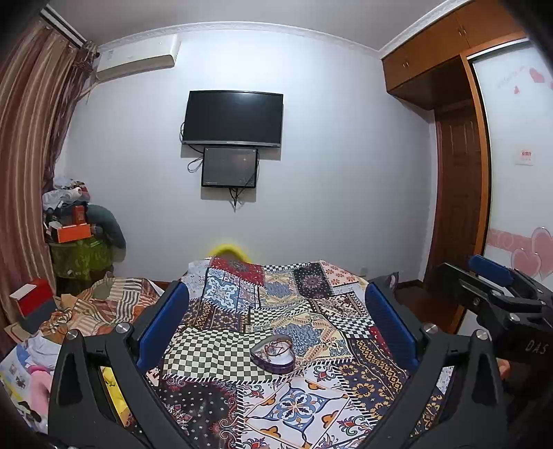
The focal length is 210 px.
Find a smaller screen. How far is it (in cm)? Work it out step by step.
Location: (230, 168)
Opposite edges: (229, 189), (231, 147)
Size in the image = √((231 − 229)² + (189 − 147)²) = 42 px
Physical size ≈ 30.6 cm
Distance from the camera = focal length × physical size ÷ size in the image = 210 × 30.6 ÷ 42 = 153.0 cm
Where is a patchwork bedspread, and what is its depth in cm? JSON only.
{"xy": [221, 349], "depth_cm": 43.1}
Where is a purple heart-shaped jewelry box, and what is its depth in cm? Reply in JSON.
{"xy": [273, 353], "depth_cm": 40.8}
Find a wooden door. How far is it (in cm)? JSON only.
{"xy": [456, 214], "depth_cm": 153.7}
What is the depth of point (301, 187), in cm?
163.8
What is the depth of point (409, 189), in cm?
182.4
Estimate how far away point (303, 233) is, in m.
1.70
